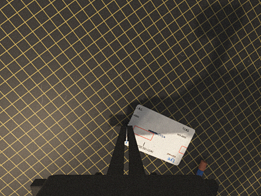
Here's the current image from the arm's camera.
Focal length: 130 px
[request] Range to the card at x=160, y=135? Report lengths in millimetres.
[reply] 172 millimetres
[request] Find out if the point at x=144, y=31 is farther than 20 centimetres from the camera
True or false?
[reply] false
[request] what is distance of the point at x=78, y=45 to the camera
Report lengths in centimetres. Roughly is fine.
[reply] 15 centimetres
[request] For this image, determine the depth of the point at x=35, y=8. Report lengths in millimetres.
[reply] 141 millimetres
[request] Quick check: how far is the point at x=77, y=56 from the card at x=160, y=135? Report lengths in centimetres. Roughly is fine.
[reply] 14 centimetres
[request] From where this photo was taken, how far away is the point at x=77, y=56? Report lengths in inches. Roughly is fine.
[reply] 6 inches
